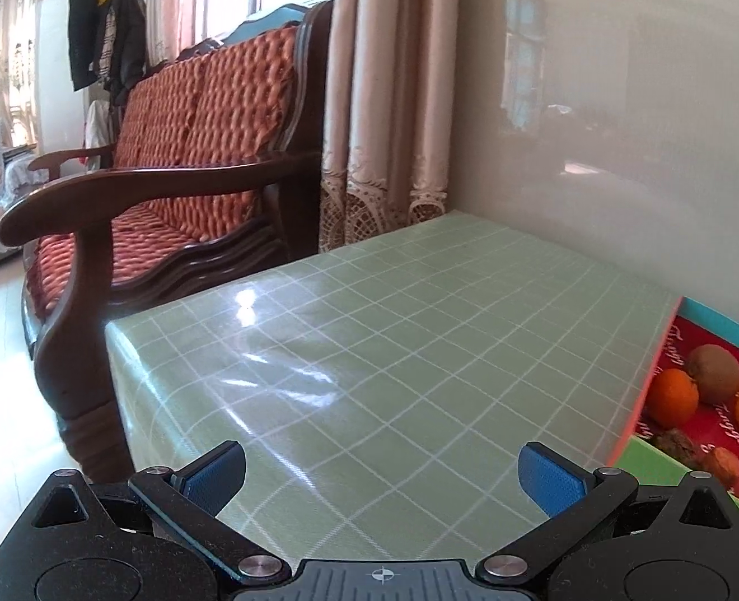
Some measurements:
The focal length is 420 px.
Of the pair the spot at pixel (210, 402) and the spot at pixel (312, 299), the one farther out is the spot at pixel (312, 299).
In camera coordinates, the spot at pixel (467, 35) has a depth of 576 millimetres.
The actual distance between the spot at pixel (312, 299) and the spot at pixel (140, 377) is close to 160 millimetres.
The depth of the spot at pixel (140, 377) is 262 millimetres.
